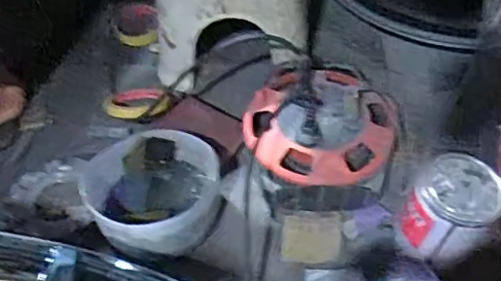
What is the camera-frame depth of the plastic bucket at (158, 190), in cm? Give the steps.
Edges: (78, 190), (219, 190)
True span across the view ≈ 17.8 cm
Apparent span = 219 - 78 = 141 px
Focal length ≈ 590 px
Distance = focal length × true span / apparent span = 590 × 17.8 / 141 = 74.5 cm
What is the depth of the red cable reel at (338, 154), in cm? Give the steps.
Edges: (242, 126), (398, 126)
True span across the view ≈ 21.2 cm
Apparent span = 398 - 242 = 156 px
Distance = focal length × true span / apparent span = 590 × 21.2 / 156 = 80.2 cm
